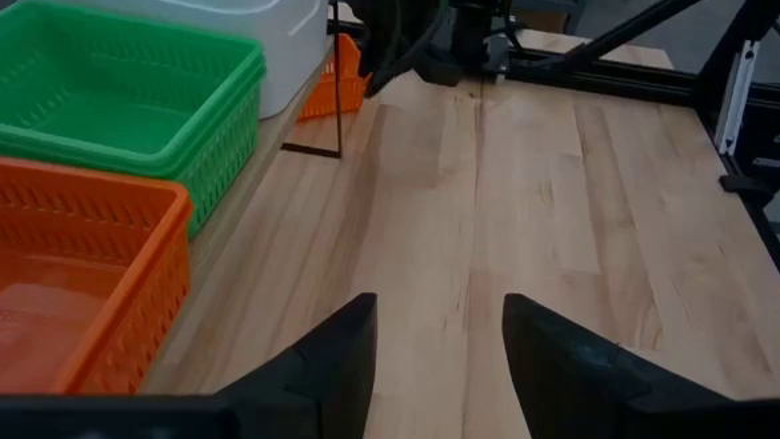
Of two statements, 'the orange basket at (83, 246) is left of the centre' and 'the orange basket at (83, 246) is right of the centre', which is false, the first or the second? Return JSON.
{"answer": "the second"}

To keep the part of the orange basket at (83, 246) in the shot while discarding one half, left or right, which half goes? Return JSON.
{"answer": "right"}

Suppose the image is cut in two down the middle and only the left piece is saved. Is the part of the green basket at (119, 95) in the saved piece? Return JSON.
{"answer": "yes"}

